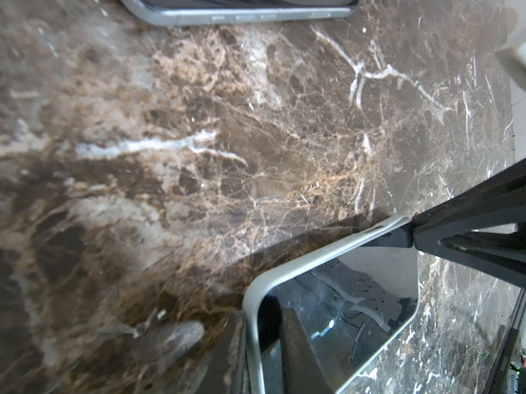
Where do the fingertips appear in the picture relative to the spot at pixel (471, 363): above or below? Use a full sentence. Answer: The fingertips appear above the spot at pixel (471, 363) in the picture.
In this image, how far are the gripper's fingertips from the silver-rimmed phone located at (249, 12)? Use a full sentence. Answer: Distance from the claw tips to the silver-rimmed phone located at (249, 12) is estimated at 126 mm.
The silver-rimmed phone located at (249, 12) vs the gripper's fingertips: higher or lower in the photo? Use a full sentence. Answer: The silver-rimmed phone located at (249, 12) is higher in the photo.
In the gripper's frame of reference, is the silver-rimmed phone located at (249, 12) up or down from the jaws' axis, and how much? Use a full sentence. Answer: The TCP, moving up or down in the gripper's frame to center on the silver-rimmed phone located at (249, 12), needs to go 112 mm up.
